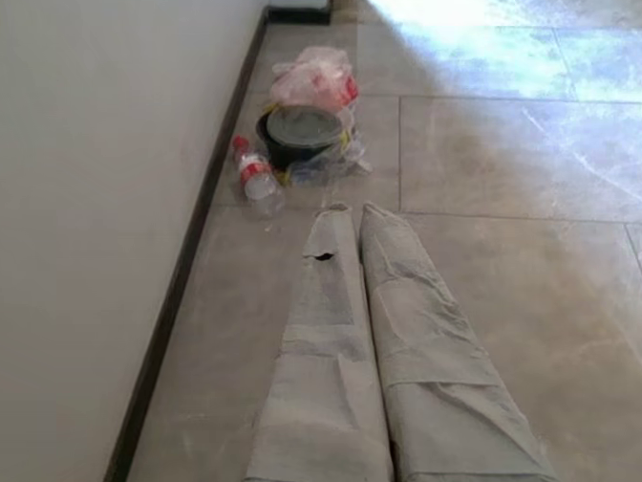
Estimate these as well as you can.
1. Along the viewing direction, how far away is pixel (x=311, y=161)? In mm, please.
The z-distance from the camera to pixel (x=311, y=161) is 1231 millimetres.
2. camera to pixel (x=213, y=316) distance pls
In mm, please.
The picture puts pixel (x=213, y=316) at a depth of 1001 millimetres.
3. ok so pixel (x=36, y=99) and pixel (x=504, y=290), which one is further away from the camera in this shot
In terms of distance to the camera, between pixel (x=36, y=99) and pixel (x=504, y=290) the larger belongs to pixel (x=504, y=290).
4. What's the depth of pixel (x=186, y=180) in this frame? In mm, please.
Pixel (x=186, y=180) sits 1079 millimetres from the camera.
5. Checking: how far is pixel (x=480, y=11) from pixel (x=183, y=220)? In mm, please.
A string stretched from pixel (x=480, y=11) to pixel (x=183, y=220) would measure 1176 millimetres.
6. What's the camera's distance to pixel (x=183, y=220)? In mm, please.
The camera sees pixel (x=183, y=220) at a depth of 1071 millimetres.
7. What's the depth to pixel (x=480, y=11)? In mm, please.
As far as I can tell, pixel (x=480, y=11) is 1802 millimetres from the camera.
